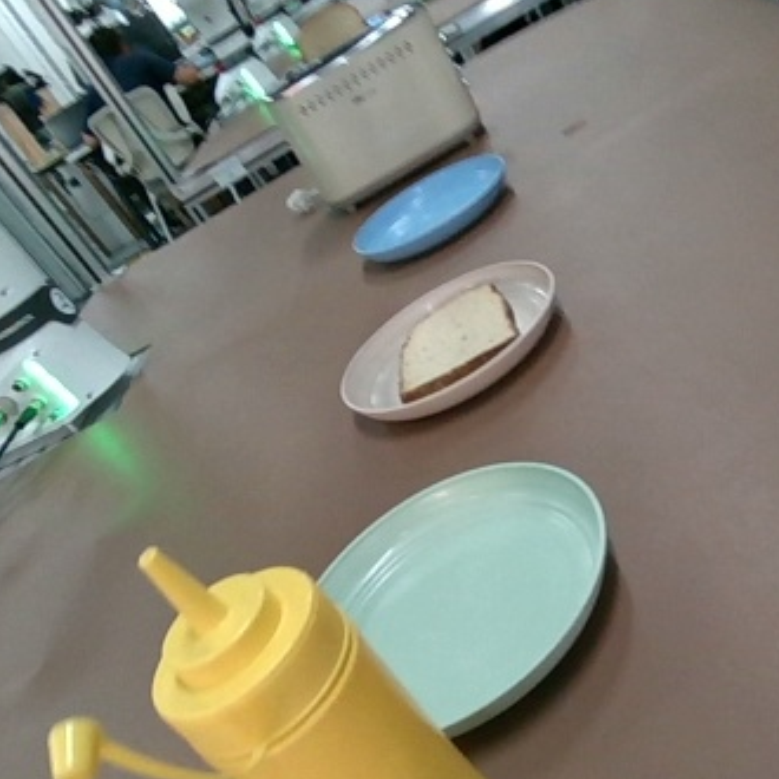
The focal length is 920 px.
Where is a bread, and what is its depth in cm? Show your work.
Pixel: (473, 326)
Edge pixels: (399, 372), (509, 307)
Size in the image = √((509 − 399)² + (372 − 307)²) = 128 px
Actual size ≈ 10.4 cm
Distance from the camera = focal length × actual size / size in the image = 920 × 10.4 / 128 = 74.8 cm
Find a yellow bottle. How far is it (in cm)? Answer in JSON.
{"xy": [275, 688], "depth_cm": 26.5}
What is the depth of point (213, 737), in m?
0.269
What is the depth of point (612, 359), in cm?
63.9
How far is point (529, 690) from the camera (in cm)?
44.3
